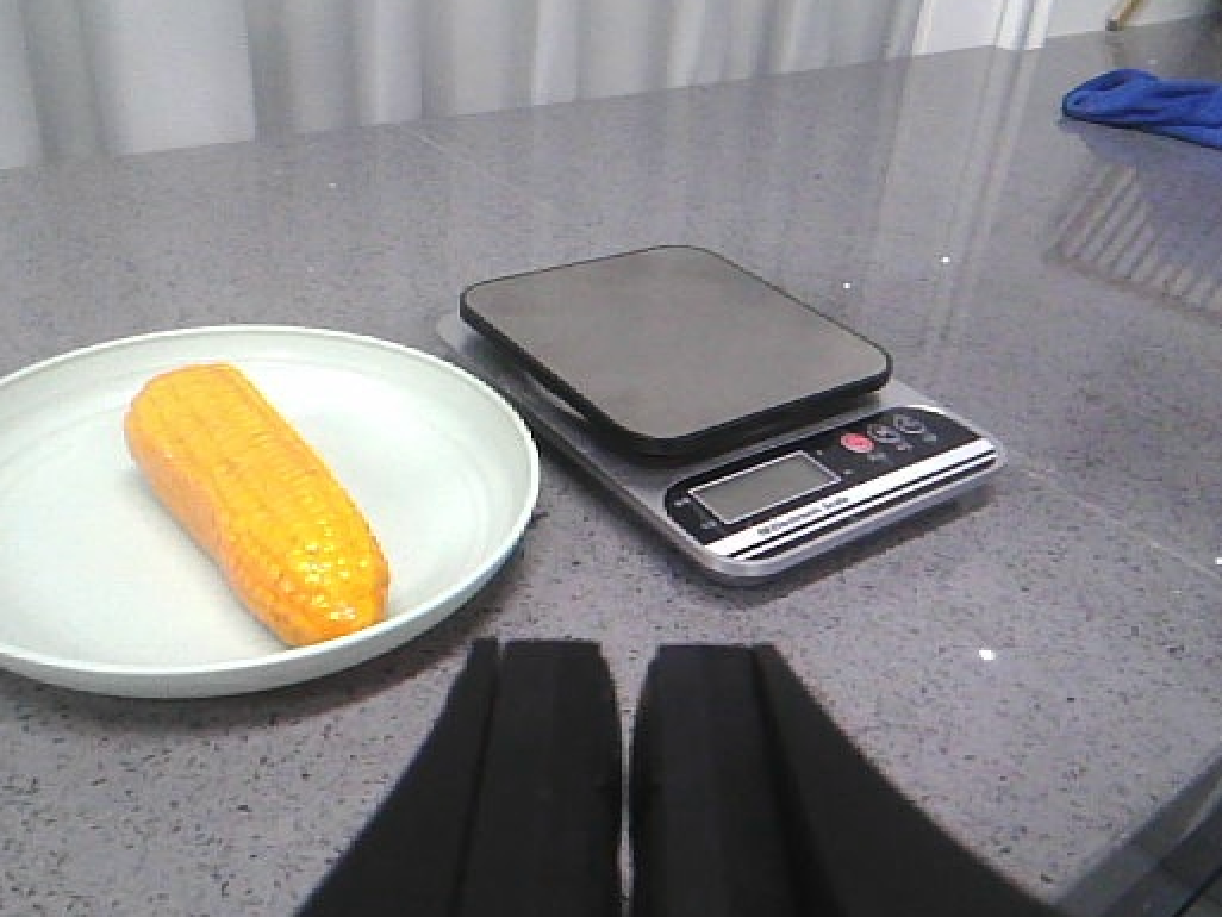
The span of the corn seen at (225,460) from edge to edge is 4.4cm.
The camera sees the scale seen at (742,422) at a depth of 42.3cm.
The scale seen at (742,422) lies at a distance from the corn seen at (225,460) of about 17.7cm.
